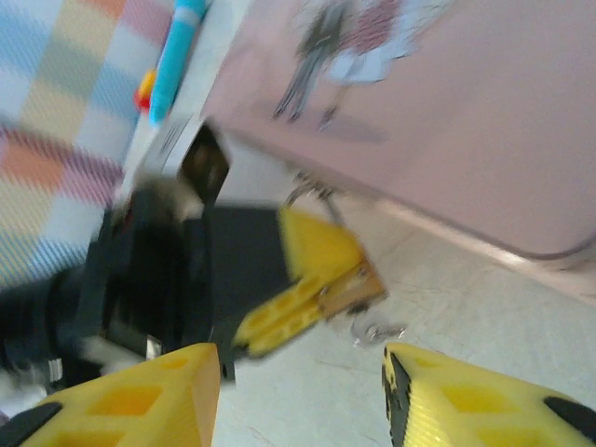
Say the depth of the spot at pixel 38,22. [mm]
620 mm, roughly.
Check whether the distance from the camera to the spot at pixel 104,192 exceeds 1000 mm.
No
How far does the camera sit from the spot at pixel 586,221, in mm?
Maybe 97 mm.
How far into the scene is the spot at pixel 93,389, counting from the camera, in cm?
Around 6.9 cm.
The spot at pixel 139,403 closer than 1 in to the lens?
No
